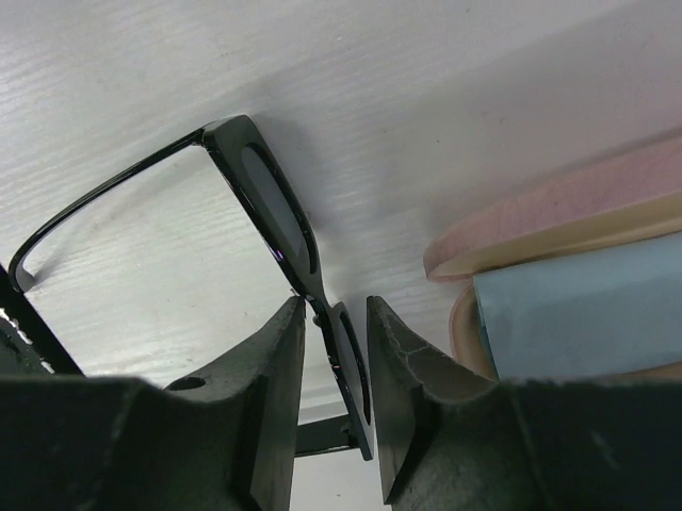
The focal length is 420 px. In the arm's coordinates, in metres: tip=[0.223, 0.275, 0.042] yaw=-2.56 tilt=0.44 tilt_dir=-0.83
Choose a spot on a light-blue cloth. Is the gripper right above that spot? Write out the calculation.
Light-blue cloth: at (595, 313)
Going straight down, the gripper lands at: (341, 263)
Error right in the image ≈ 0.096 m
Error up in the image ≈ -0.005 m
Image right, in the arm's axes = (cos(yaw), sin(yaw)) = (cos(-2.56), sin(-2.56)) = (-0.836, -0.549)
Image up, in the arm's axes = (-sin(yaw), cos(yaw)) = (0.549, -0.836)
Move = error right × image right + error up × image up = 0.096 × (-0.836, -0.549) + (-0.005) × (0.549, -0.836) = (-0.083, -0.049) m
Target = tip + move = (0.223, 0.275) + (-0.083, -0.049) = (0.140, 0.226) m
Length of the move = √((-0.083)² + (-0.049)²) = 0.096 m
Lined up (within 0.02 m)? 0.096 ≥ 0.02, so no
